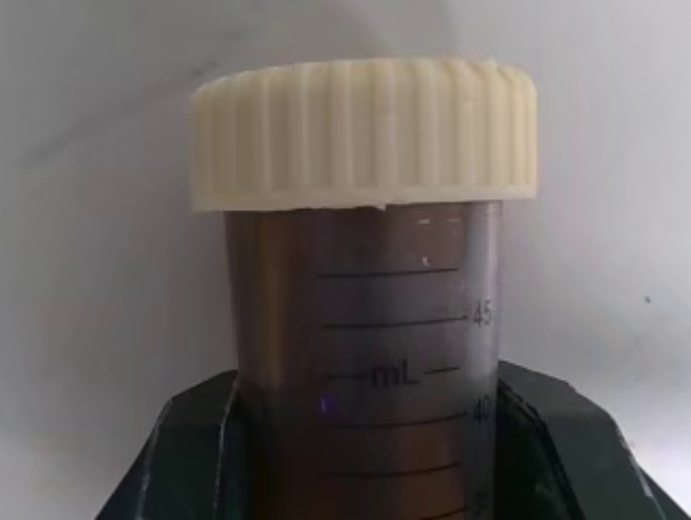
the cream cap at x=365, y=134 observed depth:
7.3 cm
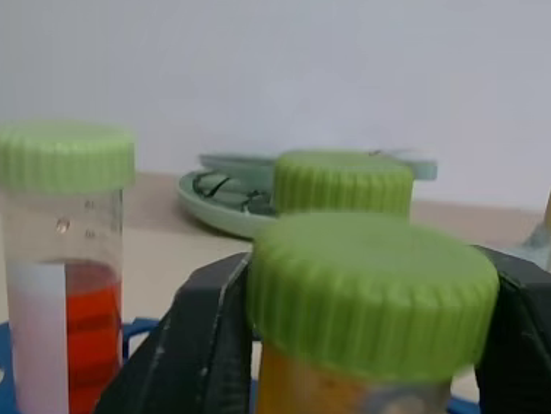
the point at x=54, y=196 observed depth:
14.0 cm
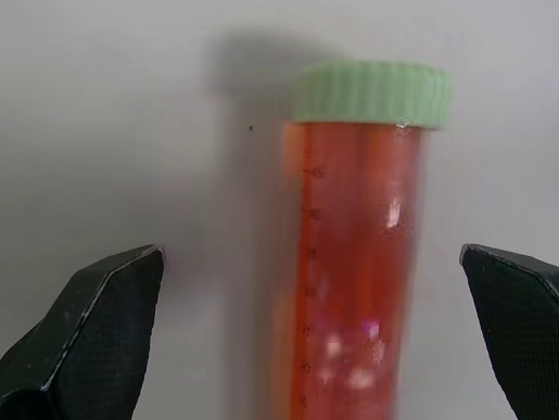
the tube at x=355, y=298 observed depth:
10.1 cm
